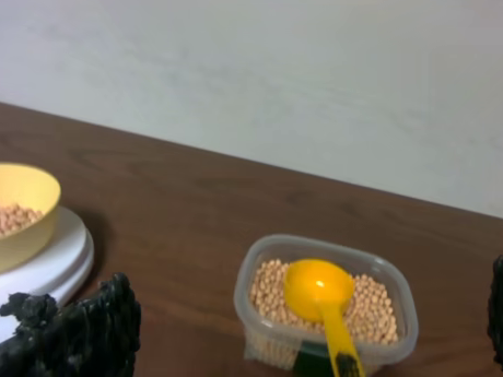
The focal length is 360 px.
Q1. Given the gripper's current pointing direction, how far ahead of the fingertips is the bright yellow scoop at 318,282? No need to be exact. Answer in a sentence.
A1. For the fingertips to be even with the bright yellow scoop at 318,282, the arm must advance 20 cm.

Q2. Left/right offset of the small round pale yellow bowl at 7,184 with respect to the end effector? No need to be exact. Answer in a sentence.
A2. The left-right offset of the small round pale yellow bowl at 7,184 with respect to the end effector is 29 cm to the left.

Q3. Test item: indicate whether the bright yellow scoop at 318,282 is located left or right of the gripper. Answer in a sentence.
A3. The bright yellow scoop at 318,282 lies to the gripper's right.

